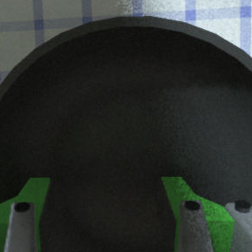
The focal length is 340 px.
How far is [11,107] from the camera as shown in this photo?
4.47 inches

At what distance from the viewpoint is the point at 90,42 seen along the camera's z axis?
0.353 ft

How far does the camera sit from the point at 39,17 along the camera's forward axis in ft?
0.420

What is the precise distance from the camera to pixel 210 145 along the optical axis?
0.411 ft

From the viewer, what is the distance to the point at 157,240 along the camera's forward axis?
0.436 feet

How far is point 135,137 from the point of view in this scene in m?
0.128

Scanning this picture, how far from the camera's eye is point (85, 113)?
12.8 cm
